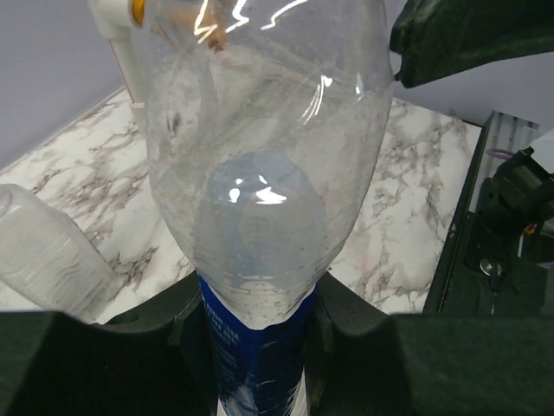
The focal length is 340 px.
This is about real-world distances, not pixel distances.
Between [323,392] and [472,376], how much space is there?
1.72 inches

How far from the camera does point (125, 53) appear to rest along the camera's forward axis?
37.6 cm

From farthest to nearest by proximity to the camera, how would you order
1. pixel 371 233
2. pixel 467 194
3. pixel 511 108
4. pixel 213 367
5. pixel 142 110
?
pixel 511 108 → pixel 467 194 → pixel 371 233 → pixel 142 110 → pixel 213 367

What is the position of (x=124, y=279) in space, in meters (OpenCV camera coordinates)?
(-0.221, 0.095, 0.479)

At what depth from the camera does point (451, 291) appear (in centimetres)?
48.2

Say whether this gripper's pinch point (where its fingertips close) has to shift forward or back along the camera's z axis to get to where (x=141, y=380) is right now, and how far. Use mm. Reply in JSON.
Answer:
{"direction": "back", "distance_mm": 93}

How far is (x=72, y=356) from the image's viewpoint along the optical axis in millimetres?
40

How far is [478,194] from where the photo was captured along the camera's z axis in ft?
1.93

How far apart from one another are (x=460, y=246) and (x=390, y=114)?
32.4 centimetres

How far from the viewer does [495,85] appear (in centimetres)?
68.3

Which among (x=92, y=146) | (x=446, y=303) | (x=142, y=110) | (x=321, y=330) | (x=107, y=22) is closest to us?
(x=321, y=330)

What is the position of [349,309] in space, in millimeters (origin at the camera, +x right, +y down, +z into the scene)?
(16, 23, 80)

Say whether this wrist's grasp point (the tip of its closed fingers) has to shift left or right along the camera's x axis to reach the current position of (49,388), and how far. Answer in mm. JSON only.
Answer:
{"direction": "left", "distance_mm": 18}

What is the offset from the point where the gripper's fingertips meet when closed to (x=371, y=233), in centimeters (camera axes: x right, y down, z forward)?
(15.3, 1.5, 38.9)

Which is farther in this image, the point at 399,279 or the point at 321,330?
the point at 399,279

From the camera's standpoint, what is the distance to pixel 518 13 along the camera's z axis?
75 mm

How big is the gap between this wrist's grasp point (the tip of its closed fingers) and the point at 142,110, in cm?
36.5

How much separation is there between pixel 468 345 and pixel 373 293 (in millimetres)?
474

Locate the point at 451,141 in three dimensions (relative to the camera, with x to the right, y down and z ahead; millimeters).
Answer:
(342, -141, 673)

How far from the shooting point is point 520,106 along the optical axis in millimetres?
686

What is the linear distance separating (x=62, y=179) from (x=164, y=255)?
0.820 feet

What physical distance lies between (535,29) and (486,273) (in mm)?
500

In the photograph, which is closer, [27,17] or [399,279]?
[399,279]

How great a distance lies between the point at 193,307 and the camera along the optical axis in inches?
3.29

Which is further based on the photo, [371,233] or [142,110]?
[371,233]

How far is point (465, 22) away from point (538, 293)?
1.836 ft

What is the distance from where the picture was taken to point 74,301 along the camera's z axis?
0.40 meters
